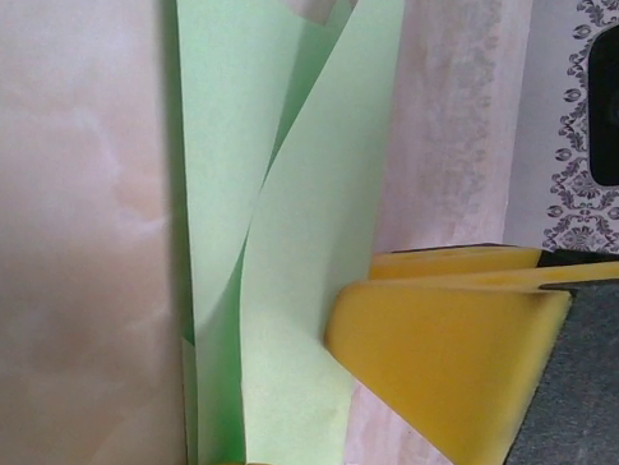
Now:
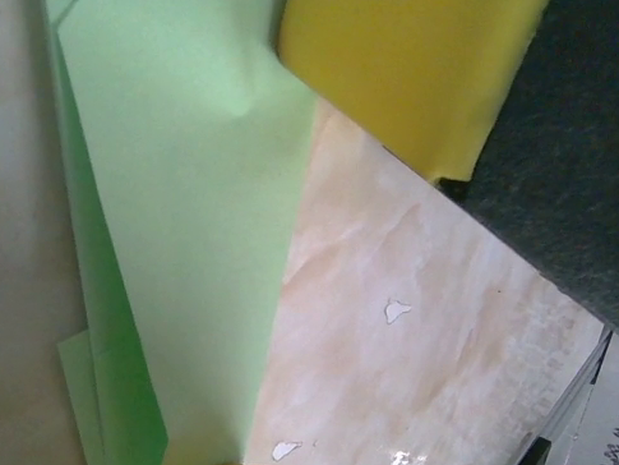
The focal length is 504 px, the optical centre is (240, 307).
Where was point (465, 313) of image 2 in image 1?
[390, 457]
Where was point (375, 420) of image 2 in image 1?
out of view
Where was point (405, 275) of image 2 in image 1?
[353, 440]
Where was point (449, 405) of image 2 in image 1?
out of view
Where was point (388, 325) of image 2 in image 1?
out of view
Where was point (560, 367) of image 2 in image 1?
out of view
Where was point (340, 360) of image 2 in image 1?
out of view
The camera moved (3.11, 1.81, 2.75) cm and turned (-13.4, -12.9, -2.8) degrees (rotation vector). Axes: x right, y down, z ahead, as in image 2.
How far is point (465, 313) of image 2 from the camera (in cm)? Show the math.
Same point in image 1: (390, 457)
Lens distortion: small
Without the rotation = (390, 457) rotated by (13.4, 12.9, 2.8) degrees = (510, 353)
Parallax in x = 510 - 465 = 45 px
Pixels from centre = 510 - 240 = 270 px
Depth = (focal length * move right - pixels from centre * move ahead) / parallax = (504 * 3.11 - 270 * 2.75) / 45 = (1567.44 - 742.5) / 45 = 824.94 / 45 = 18.3 cm
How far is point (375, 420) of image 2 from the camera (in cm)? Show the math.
Same point in image 1: out of view, so can't triangulate
Depth ~ 16.2 cm
